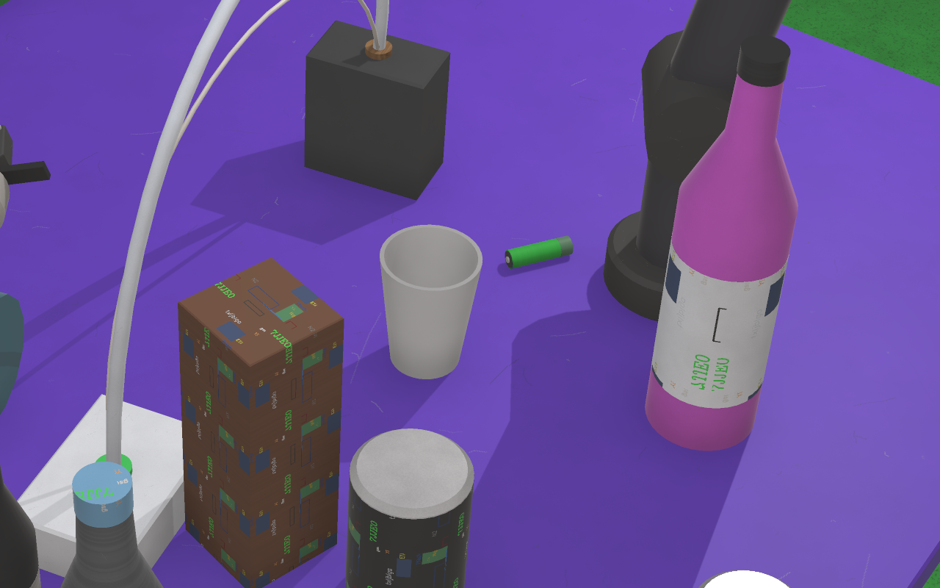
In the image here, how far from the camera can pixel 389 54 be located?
5.263 feet

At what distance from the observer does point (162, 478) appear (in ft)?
4.453

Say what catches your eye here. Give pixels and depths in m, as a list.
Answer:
- bottle (725, 267): 1.360 m
- can (408, 511): 1.255 m

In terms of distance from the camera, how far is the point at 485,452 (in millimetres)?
1450

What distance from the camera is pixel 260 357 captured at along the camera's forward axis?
1222 mm

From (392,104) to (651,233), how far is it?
0.219 metres

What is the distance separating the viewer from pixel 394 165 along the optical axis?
1.635 meters

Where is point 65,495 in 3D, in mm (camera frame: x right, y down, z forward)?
(-250, 124, 1341)

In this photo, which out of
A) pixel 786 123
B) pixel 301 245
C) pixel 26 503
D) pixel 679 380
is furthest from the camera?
pixel 786 123

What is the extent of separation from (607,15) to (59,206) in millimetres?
521

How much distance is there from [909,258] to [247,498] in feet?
1.961

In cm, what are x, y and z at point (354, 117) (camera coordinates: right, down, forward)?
(-8.7, -13.2, 162.2)

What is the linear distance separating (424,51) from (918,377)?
0.433 meters

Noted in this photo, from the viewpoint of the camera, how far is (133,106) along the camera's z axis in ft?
5.642

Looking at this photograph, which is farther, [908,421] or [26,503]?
[908,421]

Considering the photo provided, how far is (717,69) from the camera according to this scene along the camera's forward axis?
4.717ft

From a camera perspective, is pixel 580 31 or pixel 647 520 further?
pixel 580 31

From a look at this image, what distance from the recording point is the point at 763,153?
4.358 ft
